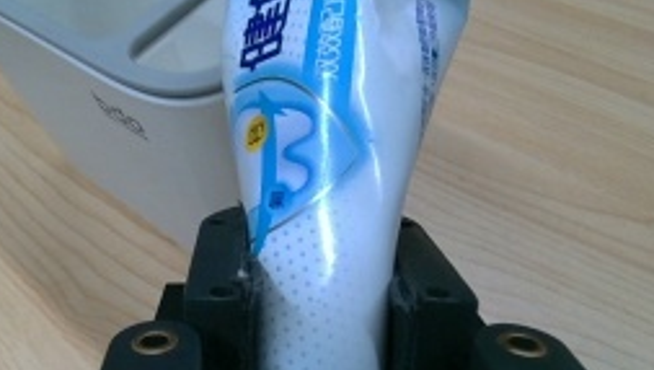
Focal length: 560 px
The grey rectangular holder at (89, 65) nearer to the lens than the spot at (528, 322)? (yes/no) yes
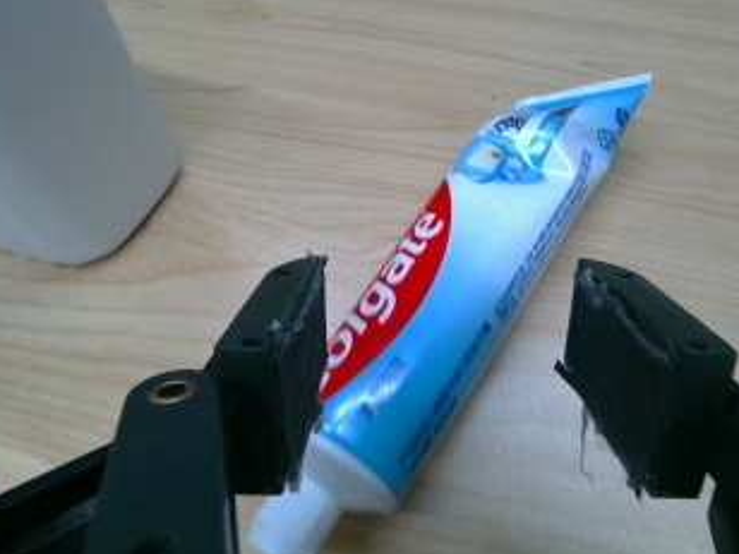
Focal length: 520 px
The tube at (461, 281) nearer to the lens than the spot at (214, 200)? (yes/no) yes
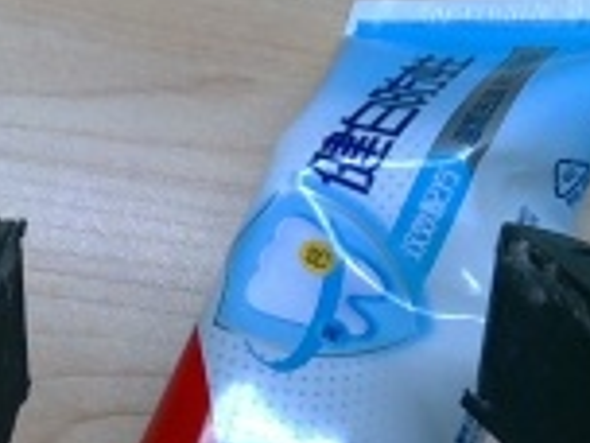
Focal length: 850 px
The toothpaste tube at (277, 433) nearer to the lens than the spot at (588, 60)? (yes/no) yes
